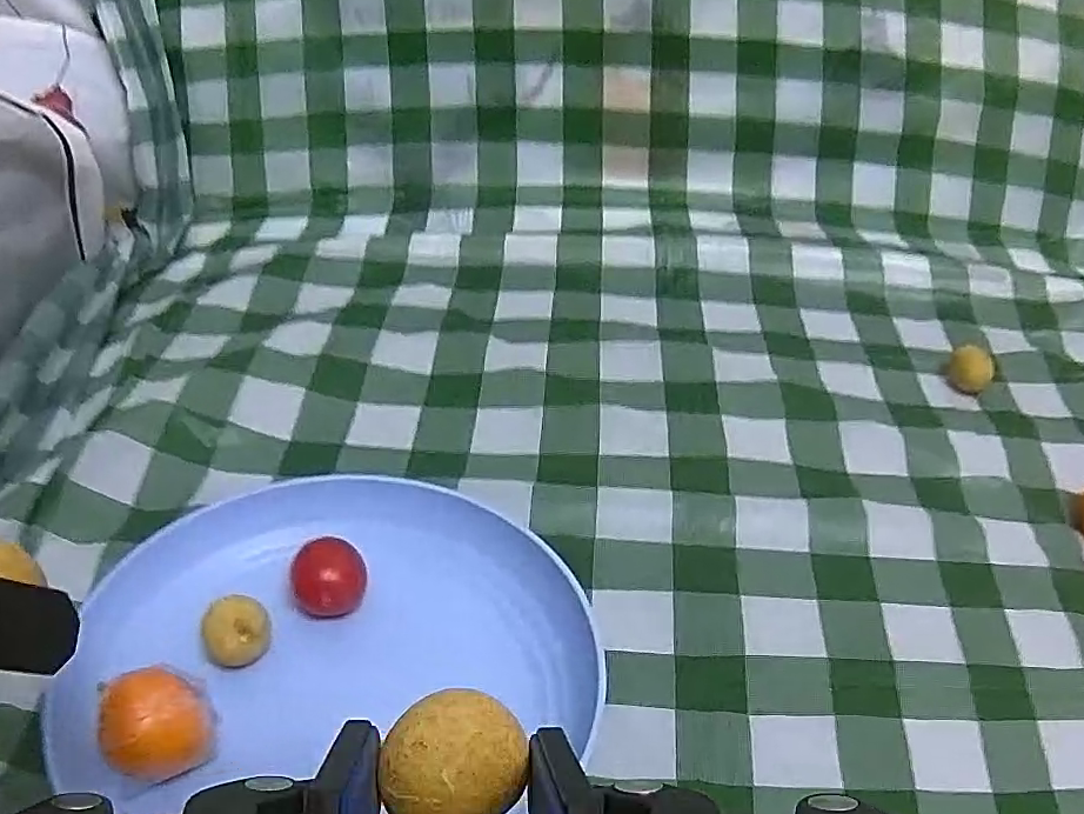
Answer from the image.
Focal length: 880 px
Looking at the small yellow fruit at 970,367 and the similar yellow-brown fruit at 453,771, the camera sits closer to the similar yellow-brown fruit.
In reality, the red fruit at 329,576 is 3.0 cm wide.
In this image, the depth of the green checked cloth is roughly 30.2 cm.
